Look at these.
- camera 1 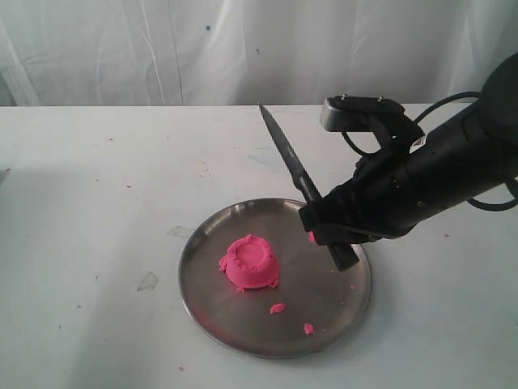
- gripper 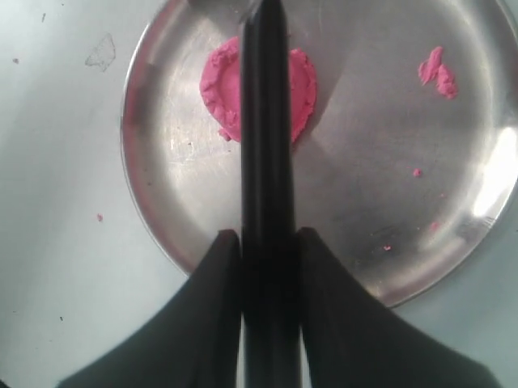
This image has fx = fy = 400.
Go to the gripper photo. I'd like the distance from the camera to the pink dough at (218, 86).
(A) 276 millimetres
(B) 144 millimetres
A
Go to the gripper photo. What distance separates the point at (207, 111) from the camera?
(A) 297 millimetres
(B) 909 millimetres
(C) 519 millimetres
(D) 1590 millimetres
A
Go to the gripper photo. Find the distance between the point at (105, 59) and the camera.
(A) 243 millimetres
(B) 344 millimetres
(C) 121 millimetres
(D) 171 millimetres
B
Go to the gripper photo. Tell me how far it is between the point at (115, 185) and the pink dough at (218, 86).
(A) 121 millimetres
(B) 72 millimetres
A
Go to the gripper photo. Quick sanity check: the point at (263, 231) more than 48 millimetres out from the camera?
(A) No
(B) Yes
B
